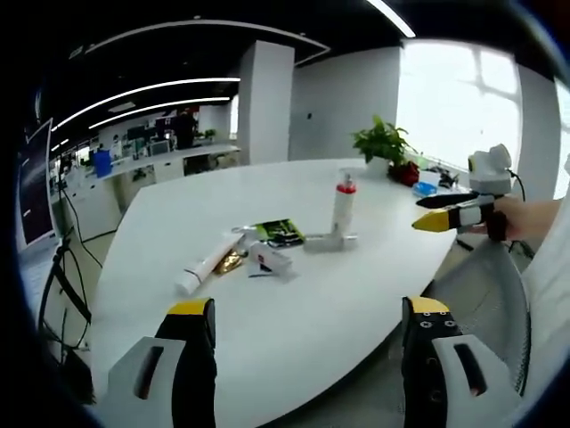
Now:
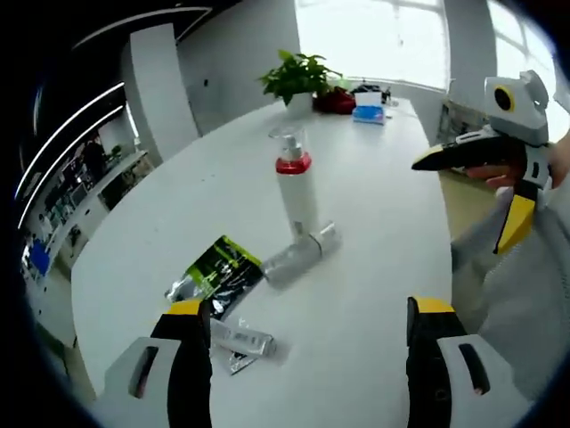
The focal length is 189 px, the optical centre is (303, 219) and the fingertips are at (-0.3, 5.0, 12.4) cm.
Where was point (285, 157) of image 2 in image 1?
[342, 184]
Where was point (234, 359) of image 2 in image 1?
[260, 271]
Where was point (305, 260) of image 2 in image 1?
[331, 244]
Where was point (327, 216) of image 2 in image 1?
[356, 230]
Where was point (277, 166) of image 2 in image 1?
[337, 187]
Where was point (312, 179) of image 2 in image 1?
[352, 200]
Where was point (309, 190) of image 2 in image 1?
[349, 206]
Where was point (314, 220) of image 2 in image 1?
[347, 225]
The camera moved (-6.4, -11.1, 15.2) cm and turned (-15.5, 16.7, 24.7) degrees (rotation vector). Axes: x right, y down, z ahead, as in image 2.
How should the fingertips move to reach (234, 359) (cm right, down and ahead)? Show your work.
Match in image 1: (260, 271)
Lens distortion: too large to triangulate
Depth by eye ≈ 16.7 cm
Right of the camera ≈ -8.2 cm
Down from the camera ≈ 16.5 cm
Offset = (right, down, depth) − fingertips = (-8.2, 16.5, 16.7) − (-0.3, 5.0, 12.4) = (-7.9, 11.5, 4.3) cm
Between the fingers? no
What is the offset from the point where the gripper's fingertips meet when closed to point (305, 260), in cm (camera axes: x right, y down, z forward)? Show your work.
Match in image 1: (331, 244)
Lens distortion: small
Without the rotation = (331, 244) rotated by (15.5, -16.7, -24.7) degrees = (274, 192)
Parallax in y = 192 − 260 = -68 px
Pixels from centre = 192 − 219 = -27 px
Depth = (focal length × move down − pixels from centre × move ahead) / parallax = (189 × (-11.1) − (-27) × 15.2) / (-68) = (-2097.9 − (-410.4)) / (-68) = -1687.5 / (-68) = 24.8 cm
Right of the camera = (x − centre x) × depth / focal length = (305 − 303) × 24.8 / 189 = 0.3 cm
Down from the camera = (y − centre y) × depth / focal length = (260 − 219) × 24.8 / 189 = 5.4 cm
Offset = (right, down, depth) − fingertips = (0.3, 5.4, 24.8) − (-0.3, 5.0, 12.4) = (0.6, 0.4, 12.4) cm
Between the fingers? no
